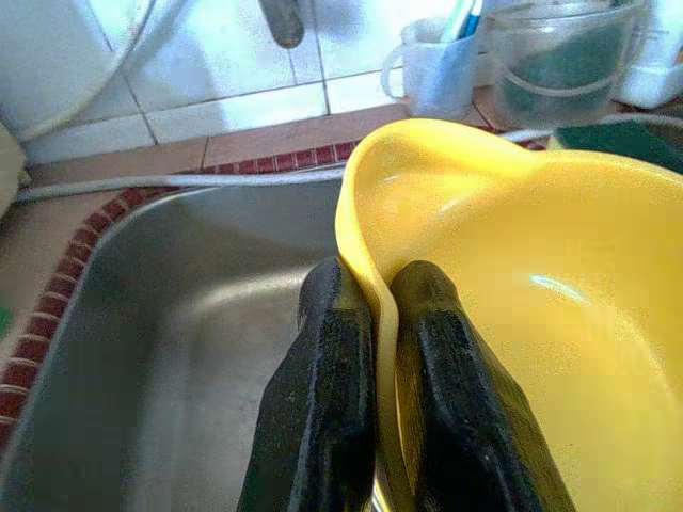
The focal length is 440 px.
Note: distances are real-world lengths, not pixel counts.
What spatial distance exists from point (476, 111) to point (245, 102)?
227 mm

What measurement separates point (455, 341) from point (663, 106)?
17.93 inches

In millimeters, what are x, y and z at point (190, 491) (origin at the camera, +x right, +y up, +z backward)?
(-127, -195, -350)

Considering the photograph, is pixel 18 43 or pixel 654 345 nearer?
pixel 654 345

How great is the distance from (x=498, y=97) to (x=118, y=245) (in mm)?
356

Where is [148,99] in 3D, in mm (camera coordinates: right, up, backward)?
(-192, 151, -420)

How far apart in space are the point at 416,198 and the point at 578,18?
294mm

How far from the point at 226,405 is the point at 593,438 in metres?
0.35

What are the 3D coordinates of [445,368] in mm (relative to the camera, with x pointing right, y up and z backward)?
(15, -17, -64)

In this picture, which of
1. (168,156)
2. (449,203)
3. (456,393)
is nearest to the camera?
(456,393)

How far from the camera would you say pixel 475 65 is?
37.4 centimetres

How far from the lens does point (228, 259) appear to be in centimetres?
45.5

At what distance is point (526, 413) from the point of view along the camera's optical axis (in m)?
0.06

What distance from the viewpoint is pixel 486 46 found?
360mm

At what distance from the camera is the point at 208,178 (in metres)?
0.39

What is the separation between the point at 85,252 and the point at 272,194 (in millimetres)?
164

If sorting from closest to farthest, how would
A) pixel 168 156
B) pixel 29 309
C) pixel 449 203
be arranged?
1. pixel 449 203
2. pixel 29 309
3. pixel 168 156

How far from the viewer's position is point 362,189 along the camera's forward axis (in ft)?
0.36

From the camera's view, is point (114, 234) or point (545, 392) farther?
point (114, 234)

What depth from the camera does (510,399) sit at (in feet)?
0.21

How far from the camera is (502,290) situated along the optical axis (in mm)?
139

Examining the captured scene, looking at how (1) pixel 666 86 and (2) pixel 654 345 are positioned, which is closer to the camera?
(2) pixel 654 345

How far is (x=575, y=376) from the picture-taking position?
5.33 inches
